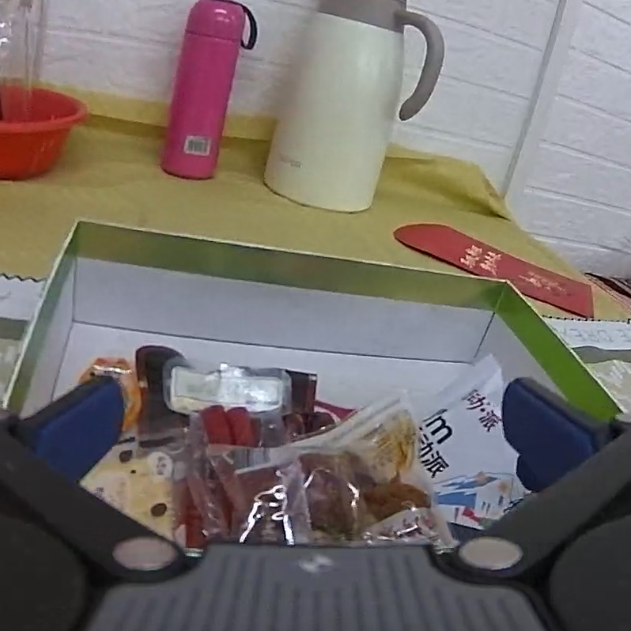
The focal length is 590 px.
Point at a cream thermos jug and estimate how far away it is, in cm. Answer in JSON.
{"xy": [330, 142], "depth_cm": 63.5}
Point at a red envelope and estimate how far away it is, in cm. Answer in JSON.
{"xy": [444, 243], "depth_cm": 63.6}
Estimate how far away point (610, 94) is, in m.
0.85
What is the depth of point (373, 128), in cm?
63.9
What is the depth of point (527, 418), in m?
0.12
